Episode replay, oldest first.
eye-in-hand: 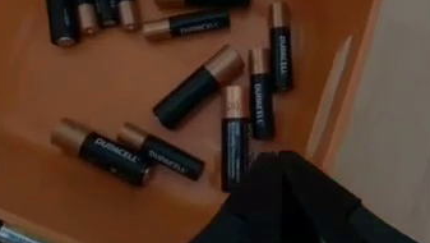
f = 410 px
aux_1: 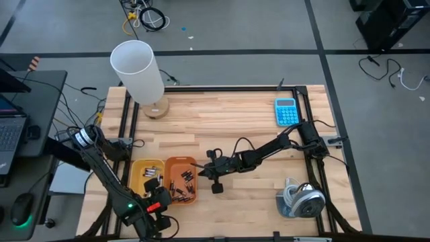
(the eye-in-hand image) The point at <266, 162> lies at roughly 98 mm from the camera.
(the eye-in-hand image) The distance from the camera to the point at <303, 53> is 201 mm.
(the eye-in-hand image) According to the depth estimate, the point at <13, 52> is 221 mm from the camera.
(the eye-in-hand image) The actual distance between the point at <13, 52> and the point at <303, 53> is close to 152 mm.
